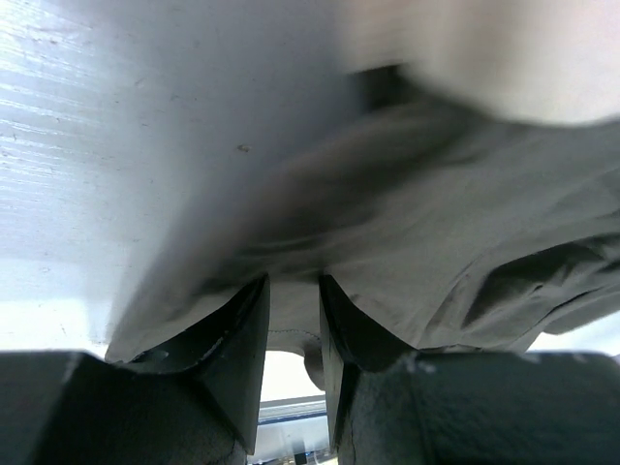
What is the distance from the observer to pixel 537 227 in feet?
0.518

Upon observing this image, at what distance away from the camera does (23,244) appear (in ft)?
0.355

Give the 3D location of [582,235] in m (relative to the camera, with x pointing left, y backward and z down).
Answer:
(-0.126, -0.172, 0.001)

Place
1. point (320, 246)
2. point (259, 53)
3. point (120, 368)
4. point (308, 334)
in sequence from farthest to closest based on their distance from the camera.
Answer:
point (308, 334), point (320, 246), point (259, 53), point (120, 368)

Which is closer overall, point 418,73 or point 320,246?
point 418,73

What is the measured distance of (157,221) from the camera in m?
0.112

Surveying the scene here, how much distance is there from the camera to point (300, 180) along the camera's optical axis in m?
0.109

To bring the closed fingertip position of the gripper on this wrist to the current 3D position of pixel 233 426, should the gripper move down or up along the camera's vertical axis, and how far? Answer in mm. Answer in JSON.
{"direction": "down", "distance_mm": 25}

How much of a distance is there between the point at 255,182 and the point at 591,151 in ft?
0.358

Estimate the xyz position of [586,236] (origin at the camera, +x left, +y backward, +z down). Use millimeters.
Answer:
(-129, -173, 1)

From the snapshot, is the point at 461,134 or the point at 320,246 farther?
the point at 320,246

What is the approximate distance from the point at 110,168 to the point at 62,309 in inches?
3.15

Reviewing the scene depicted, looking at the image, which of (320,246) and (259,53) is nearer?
(259,53)

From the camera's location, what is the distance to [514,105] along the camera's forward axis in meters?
0.101

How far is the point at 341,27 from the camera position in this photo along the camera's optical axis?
2.98 inches

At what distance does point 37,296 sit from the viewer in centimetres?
13.2

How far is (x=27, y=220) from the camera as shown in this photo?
0.101 meters

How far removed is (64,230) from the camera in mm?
107

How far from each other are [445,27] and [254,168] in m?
0.055

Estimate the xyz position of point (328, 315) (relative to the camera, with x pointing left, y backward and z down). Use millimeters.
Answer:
(-6, -102, 22)

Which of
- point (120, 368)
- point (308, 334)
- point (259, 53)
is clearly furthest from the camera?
point (308, 334)

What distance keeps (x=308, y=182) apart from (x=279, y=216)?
0.016 m

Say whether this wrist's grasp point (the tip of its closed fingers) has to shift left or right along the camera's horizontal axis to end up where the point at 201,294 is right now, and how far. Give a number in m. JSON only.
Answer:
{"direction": "left", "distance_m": 0.037}

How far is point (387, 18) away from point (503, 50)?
0.031 m

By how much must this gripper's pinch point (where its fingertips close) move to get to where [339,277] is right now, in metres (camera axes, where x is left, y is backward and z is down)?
(-0.018, -0.006, 0.001)

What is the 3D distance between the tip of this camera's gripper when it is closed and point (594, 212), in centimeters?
12.6

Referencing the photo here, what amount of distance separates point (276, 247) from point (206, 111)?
0.059 metres
